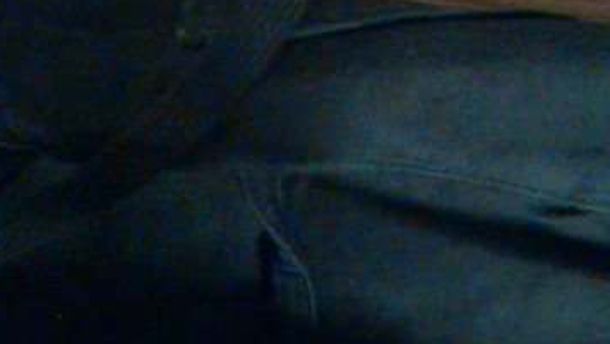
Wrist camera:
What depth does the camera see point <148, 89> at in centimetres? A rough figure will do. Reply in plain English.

The depth is 11 centimetres.

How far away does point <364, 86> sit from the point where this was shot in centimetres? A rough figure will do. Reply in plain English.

11 centimetres from the camera.

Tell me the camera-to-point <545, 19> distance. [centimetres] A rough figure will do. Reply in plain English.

It's roughly 11 centimetres from the lens.

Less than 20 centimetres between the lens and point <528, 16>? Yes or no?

yes

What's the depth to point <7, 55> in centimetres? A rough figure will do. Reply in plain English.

It's roughly 11 centimetres from the lens.

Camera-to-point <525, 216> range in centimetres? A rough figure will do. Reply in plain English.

The depth is 13 centimetres.

